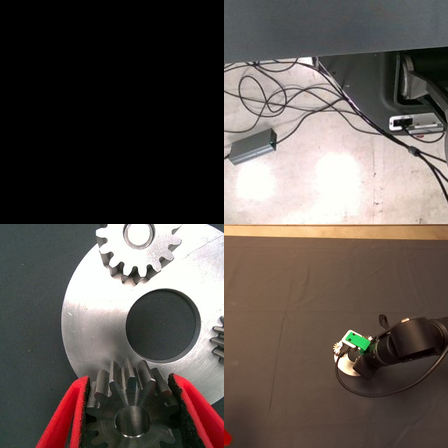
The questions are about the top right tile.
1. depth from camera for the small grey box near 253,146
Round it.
Close to 141 centimetres.
